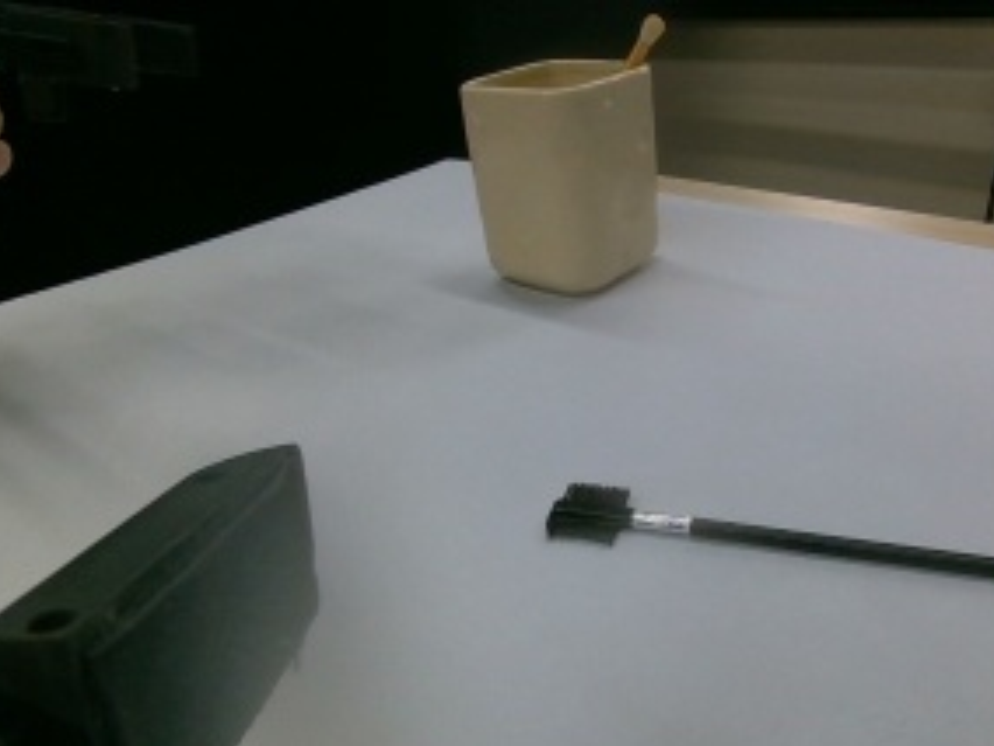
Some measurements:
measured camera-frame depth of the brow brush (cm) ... 26.3
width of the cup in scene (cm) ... 9.8
